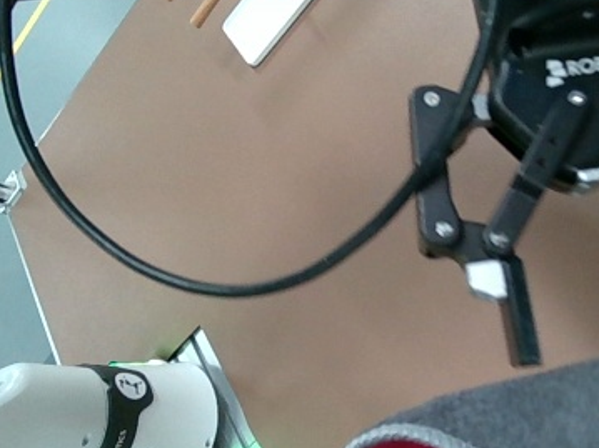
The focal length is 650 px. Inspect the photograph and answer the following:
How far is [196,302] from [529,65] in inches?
27.04

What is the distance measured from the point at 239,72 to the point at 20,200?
1.823 feet

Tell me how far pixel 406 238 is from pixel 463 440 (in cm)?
56.9

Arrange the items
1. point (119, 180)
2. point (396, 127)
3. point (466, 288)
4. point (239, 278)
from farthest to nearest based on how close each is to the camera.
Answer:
point (119, 180) > point (239, 278) > point (396, 127) > point (466, 288)

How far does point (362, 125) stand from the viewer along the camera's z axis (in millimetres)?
787

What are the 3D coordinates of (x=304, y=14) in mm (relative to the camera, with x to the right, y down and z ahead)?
(10, -287, 912)

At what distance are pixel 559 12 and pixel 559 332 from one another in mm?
378

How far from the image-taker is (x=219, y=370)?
83.1 centimetres

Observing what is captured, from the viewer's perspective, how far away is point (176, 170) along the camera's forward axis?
1.001 meters

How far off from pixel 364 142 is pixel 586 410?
63.4cm

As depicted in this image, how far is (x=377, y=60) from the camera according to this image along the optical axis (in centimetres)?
80.1

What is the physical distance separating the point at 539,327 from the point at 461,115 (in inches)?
14.42

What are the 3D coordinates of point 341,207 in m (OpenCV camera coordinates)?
(0.051, -0.019, 0.775)

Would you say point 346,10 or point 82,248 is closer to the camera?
point 346,10

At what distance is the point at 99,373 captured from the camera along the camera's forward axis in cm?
73.2

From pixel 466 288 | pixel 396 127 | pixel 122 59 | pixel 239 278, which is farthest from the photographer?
pixel 122 59

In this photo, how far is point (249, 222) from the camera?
871mm

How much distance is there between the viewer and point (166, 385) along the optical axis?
77.7cm

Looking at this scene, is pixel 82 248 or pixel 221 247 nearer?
pixel 221 247

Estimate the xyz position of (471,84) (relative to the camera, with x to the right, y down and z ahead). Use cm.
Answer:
(7.4, -6.1, 27.6)

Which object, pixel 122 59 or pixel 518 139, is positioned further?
pixel 122 59

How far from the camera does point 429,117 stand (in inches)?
11.21

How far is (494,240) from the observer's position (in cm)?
25.2
